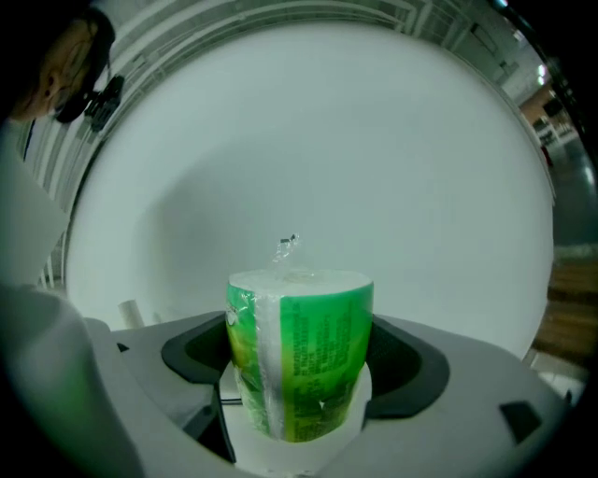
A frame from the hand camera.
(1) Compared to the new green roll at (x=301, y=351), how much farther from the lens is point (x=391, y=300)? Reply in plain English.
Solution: Measured from the camera, point (x=391, y=300) sits behind the new green roll at (x=301, y=351) by 4.6 inches.
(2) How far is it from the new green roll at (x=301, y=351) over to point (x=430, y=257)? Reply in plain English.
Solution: A string stretched from the new green roll at (x=301, y=351) to point (x=430, y=257) would measure 9.0 inches.
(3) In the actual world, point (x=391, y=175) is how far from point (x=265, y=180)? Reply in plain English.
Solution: Measured in 3D, the distance from point (x=391, y=175) to point (x=265, y=180) is 7.5 inches.
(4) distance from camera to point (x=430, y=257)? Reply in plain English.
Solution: By my estimate, point (x=430, y=257) is 6.6 inches from the camera.
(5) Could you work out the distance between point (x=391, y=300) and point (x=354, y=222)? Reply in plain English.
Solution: Taking depth into account, point (x=391, y=300) and point (x=354, y=222) are 4.8 inches apart.
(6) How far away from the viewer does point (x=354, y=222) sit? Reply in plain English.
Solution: The estimated depth of point (x=354, y=222) from the camera is 7.1 inches.
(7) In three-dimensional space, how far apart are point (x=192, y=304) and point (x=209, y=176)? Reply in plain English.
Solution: The distance separating point (x=192, y=304) and point (x=209, y=176) is roughly 8.6 inches.
